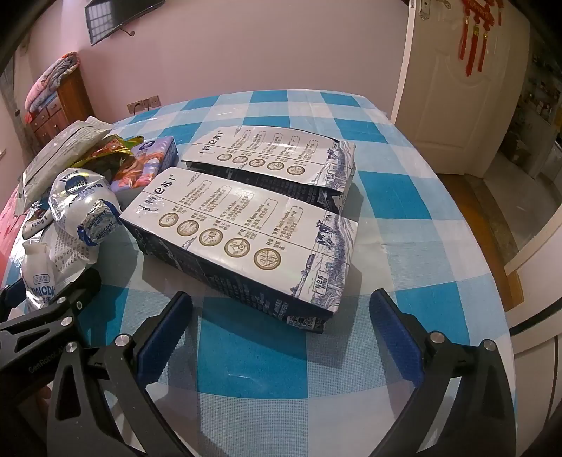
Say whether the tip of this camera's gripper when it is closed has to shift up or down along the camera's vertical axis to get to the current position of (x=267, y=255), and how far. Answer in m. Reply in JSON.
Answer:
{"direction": "up", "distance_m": 0.027}

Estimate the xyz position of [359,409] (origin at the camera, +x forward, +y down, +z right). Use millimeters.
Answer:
(78, 90, 39)

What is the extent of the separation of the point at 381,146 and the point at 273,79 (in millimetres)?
1187

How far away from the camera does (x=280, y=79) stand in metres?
1.054

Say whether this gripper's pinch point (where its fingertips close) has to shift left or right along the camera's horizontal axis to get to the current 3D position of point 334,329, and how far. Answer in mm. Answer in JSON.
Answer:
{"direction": "right", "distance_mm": 26}

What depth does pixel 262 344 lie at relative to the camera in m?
0.101

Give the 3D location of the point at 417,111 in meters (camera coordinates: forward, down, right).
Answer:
(0.743, -0.562, 0.623)

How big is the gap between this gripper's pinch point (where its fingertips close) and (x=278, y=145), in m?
0.108

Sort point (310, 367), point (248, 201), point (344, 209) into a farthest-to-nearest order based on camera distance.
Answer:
point (344, 209) > point (248, 201) > point (310, 367)

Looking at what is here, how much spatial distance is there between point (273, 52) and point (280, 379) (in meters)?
1.366

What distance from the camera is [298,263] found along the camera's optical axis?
91mm

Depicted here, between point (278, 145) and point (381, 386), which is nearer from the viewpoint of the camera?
point (381, 386)

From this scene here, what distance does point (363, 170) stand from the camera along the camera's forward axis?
0.182m

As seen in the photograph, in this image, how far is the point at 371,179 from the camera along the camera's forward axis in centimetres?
17.5

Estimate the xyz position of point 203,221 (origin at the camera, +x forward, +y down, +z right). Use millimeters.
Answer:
(104, -6, -40)

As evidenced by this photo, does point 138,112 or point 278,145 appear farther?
point 138,112

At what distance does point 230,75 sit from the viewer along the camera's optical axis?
1039 mm

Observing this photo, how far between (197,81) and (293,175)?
1.434 metres

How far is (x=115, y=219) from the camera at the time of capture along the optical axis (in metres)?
0.113

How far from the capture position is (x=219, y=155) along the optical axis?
0.155 m

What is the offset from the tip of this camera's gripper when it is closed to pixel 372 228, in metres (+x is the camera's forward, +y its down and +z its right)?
(0.015, -0.040, 0.062)

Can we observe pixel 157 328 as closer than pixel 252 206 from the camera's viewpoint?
Yes

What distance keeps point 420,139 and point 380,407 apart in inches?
46.29

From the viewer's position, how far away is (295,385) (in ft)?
0.289

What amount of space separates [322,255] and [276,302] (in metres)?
0.029

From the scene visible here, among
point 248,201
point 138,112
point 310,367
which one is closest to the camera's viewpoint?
point 310,367

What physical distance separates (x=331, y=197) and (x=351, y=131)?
0.147 m
